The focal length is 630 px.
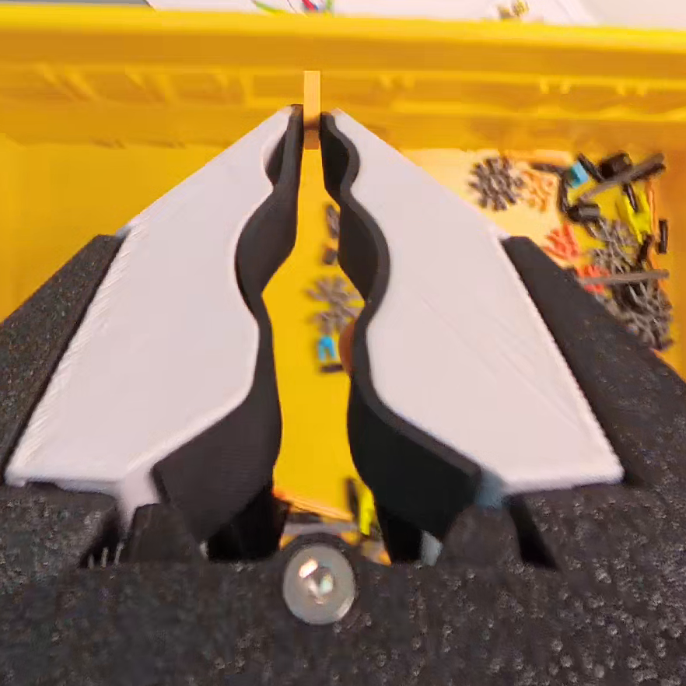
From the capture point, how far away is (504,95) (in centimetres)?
18.1

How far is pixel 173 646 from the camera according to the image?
55 mm

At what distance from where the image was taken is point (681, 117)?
200mm

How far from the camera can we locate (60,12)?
12.9cm

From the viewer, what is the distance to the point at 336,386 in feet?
0.829

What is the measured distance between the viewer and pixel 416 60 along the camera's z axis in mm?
155

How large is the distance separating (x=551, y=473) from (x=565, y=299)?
0.089ft

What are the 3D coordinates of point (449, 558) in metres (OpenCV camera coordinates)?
(0.009, 0.018, 0.064)

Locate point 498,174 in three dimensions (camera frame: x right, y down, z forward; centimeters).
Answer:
(6.2, -6.9, 24.6)

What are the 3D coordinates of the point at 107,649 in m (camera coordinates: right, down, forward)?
(-0.018, 0.022, 0.055)

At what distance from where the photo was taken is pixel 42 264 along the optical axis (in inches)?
9.06

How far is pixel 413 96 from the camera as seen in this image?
18.0 cm

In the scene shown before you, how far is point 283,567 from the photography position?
5.9 cm
